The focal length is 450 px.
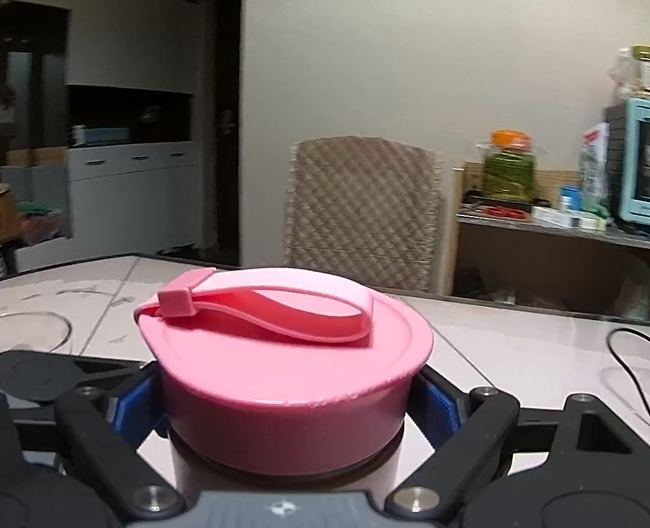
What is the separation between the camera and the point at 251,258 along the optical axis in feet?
5.075

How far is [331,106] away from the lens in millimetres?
1318

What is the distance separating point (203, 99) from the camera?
302.2 cm

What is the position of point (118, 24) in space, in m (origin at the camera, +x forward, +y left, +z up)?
(2.155, 1.185, 1.421)

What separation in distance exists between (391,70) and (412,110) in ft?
0.450

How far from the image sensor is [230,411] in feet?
0.335

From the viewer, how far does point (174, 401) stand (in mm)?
113

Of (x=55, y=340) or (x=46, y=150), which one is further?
(x=46, y=150)

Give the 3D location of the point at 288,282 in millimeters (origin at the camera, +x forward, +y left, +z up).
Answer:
(137, 11, -6)

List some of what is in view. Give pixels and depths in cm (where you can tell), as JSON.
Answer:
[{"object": "glass bowl", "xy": [14, 332]}, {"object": "pink cap", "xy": [283, 368], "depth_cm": 11.5}, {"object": "chair", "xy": [361, 213], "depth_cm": 121.1}]

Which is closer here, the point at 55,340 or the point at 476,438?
the point at 476,438

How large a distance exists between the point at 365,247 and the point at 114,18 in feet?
6.941

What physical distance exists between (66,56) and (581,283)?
2.491 m

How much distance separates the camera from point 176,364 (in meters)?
0.111

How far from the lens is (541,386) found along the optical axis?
1.179 feet

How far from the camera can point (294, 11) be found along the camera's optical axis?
127.8cm

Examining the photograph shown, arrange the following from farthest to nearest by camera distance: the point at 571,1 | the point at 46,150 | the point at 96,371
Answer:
the point at 46,150 > the point at 571,1 > the point at 96,371

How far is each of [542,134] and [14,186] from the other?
8.478 feet
